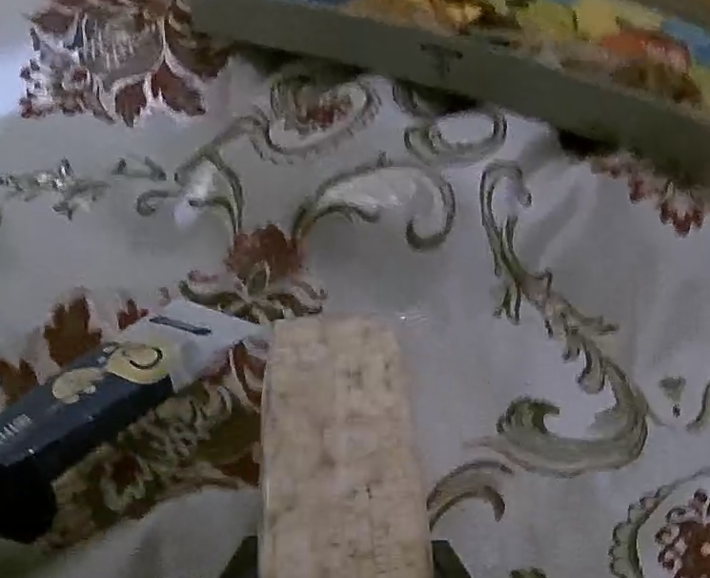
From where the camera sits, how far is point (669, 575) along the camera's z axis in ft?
0.634

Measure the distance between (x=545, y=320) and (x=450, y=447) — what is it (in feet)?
0.314

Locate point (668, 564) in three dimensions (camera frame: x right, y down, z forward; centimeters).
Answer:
(10.0, 8.4, 19.6)

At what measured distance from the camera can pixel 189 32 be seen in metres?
0.442

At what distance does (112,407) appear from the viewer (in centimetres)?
19.4

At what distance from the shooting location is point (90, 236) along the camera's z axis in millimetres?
333

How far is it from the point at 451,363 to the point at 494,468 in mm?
66

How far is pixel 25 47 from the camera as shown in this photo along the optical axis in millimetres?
397

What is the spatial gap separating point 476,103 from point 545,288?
11.6 centimetres

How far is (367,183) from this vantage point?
324mm

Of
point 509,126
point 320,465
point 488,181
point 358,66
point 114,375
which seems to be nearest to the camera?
point 320,465

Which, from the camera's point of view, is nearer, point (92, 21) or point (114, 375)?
point (114, 375)

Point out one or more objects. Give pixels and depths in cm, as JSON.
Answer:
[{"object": "pale rice bar", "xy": [340, 492], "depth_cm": 12.7}]

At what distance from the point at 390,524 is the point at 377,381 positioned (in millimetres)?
38

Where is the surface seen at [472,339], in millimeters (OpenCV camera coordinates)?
(50, 21, 302)

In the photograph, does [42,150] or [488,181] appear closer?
[488,181]

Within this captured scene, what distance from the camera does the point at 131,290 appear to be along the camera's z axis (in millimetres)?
313

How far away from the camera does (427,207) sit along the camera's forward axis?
0.319 metres
